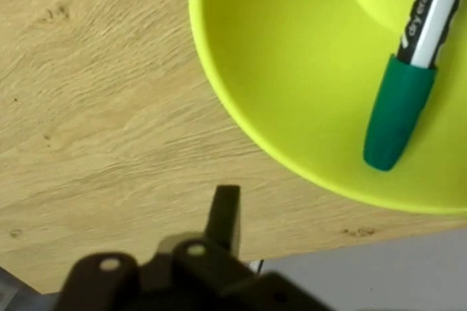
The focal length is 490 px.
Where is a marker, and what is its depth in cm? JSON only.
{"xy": [409, 73], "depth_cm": 19.7}
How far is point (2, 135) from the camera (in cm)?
41.3
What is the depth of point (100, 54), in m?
0.317
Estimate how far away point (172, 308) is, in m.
0.115
